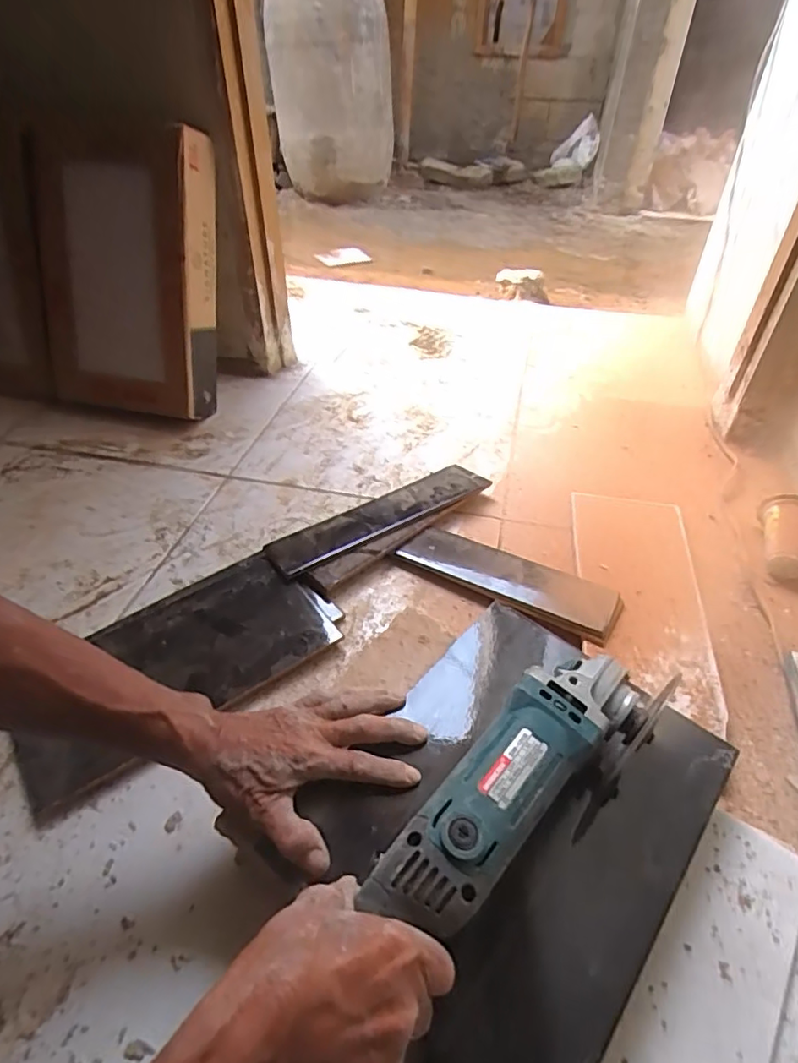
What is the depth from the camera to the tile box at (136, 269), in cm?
88.5
